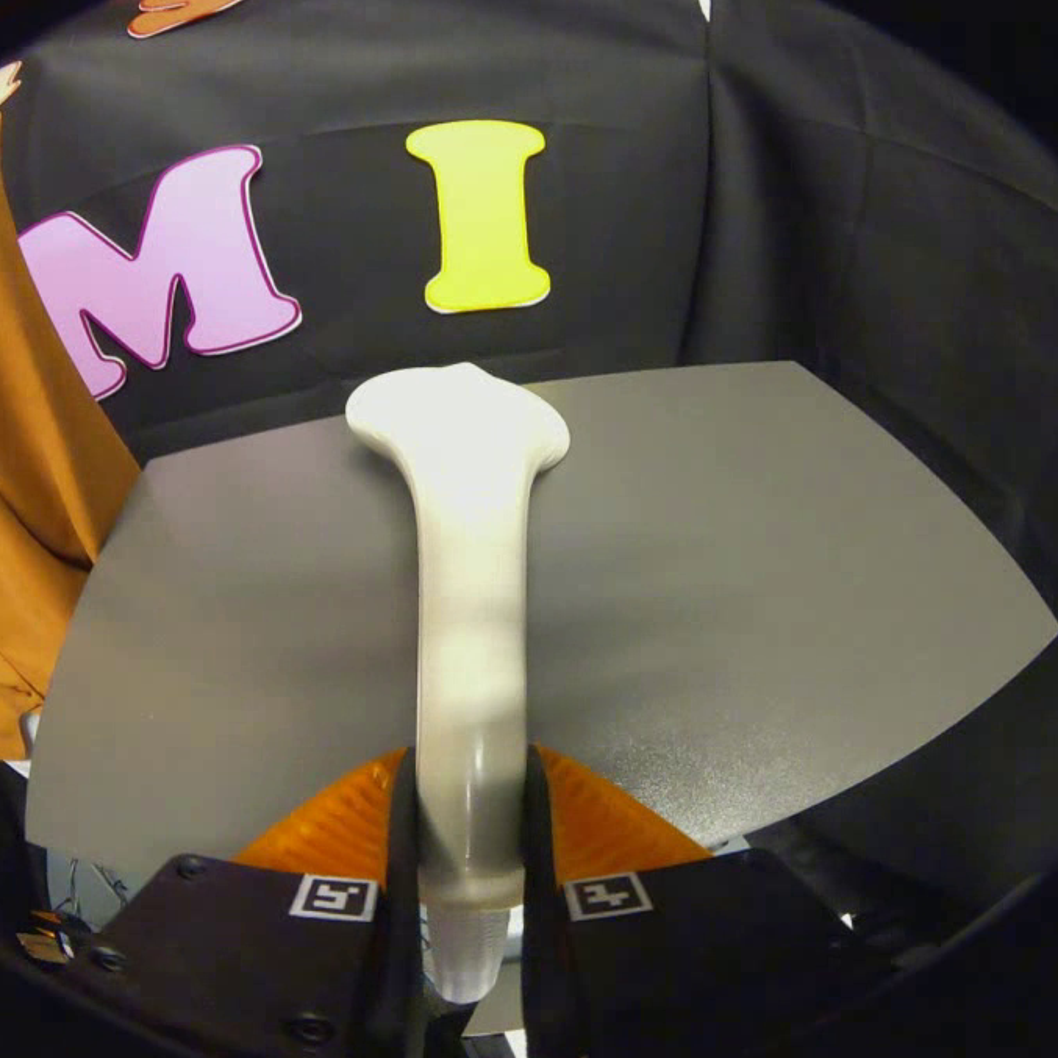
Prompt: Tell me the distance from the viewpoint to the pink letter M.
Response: 43.8 centimetres

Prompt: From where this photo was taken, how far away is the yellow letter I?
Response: 46.5 centimetres

